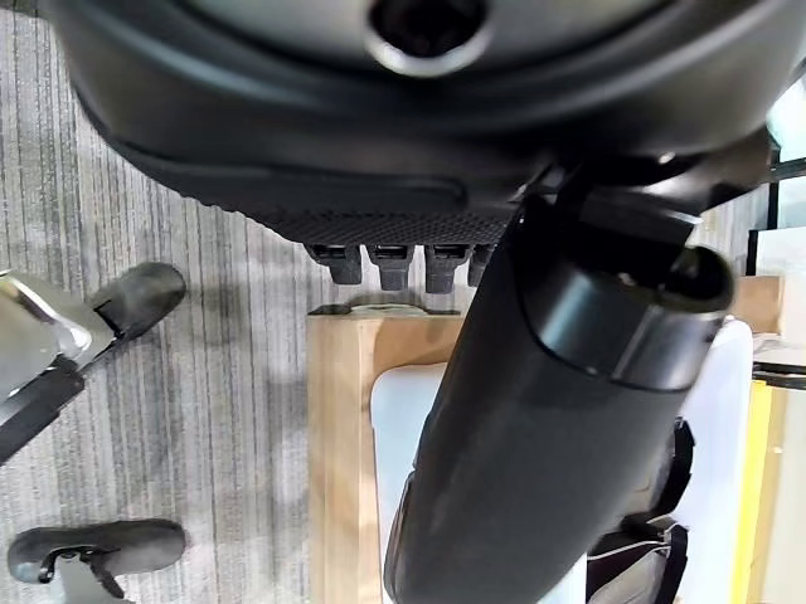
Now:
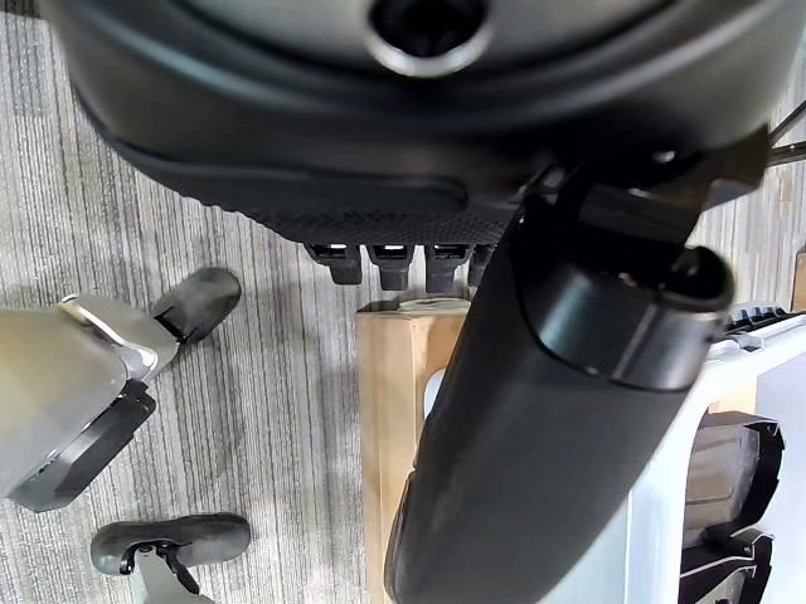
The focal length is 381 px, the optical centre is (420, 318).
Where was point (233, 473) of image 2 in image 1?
[169, 477]
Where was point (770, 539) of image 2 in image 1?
[685, 529]
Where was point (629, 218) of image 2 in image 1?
on the gripper
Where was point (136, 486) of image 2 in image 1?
[61, 489]
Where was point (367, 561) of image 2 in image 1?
[310, 570]
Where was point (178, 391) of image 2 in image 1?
[111, 389]
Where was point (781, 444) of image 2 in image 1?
[691, 441]
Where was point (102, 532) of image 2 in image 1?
[21, 538]
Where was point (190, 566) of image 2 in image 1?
[118, 575]
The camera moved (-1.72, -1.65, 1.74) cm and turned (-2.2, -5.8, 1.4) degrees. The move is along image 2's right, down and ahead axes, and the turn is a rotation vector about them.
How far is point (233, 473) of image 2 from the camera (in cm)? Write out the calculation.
Same point in image 1: (169, 477)
Lens distortion: small
Corrected for the turn = (169, 477) rotated by (2.2, 5.8, -1.4) degrees = (228, 457)
Disparity in y = 457 − 473 = -16 px
Pixels from centre = 457 − 318 = 139 px
Depth = (focal length × move down − pixels from centre × move ahead) ÷ disparity = (381 × (-1.65) − 139 × 1.74) ÷ (-16) = (-628.65 − 241.86) ÷ (-16) = -870.51 ÷ (-16) = 54.4 cm
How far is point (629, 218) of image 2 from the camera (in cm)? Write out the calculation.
Same point in image 1: it moves with the camera, so can't triangulate
Estimated depth ≈ 5.3 cm
